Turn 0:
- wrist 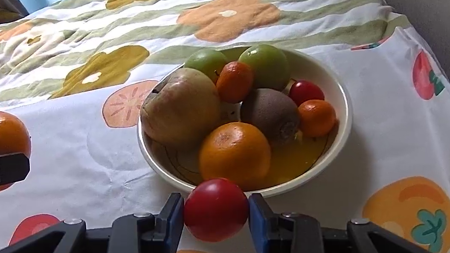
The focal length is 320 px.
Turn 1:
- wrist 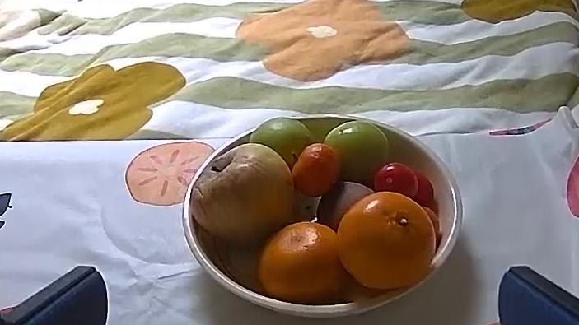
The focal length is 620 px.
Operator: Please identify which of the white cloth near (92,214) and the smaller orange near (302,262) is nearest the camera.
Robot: the smaller orange
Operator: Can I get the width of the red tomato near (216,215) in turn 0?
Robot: 3.0 cm
